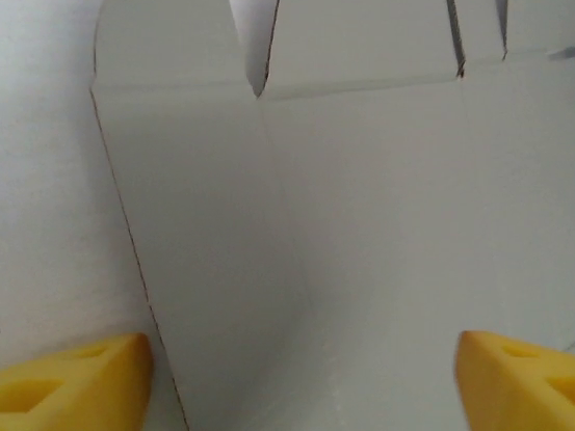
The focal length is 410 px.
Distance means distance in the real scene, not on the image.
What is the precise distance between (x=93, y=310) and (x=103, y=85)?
0.048m

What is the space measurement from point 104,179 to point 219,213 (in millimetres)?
28

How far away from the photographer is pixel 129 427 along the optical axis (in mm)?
85

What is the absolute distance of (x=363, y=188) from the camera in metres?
0.127

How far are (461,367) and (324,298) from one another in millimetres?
38

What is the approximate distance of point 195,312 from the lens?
0.088m

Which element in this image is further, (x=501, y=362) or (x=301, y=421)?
(x=301, y=421)

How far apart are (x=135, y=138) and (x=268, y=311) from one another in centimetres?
5.0

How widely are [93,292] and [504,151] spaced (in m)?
0.179

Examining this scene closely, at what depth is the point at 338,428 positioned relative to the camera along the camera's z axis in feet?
0.391

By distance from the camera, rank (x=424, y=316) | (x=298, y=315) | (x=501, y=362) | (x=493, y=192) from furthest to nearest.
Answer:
(x=493, y=192) > (x=424, y=316) > (x=298, y=315) > (x=501, y=362)

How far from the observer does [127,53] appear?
0.080 metres

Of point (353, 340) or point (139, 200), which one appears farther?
point (353, 340)

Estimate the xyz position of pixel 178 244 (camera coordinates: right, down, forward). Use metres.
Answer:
(-0.023, 0.006, 0.086)

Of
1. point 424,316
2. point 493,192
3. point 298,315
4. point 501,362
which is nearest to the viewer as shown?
point 501,362

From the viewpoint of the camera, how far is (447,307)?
0.153 metres

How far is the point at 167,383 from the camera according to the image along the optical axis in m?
0.096

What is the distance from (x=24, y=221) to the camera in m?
0.084

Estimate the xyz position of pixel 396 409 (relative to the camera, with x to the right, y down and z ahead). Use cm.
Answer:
(3.6, 6.4, 13.5)

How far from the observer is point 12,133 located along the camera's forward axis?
8.3 cm

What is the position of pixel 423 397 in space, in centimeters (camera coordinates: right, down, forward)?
(4.8, 6.4, 14.4)

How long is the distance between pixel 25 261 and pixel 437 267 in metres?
0.128
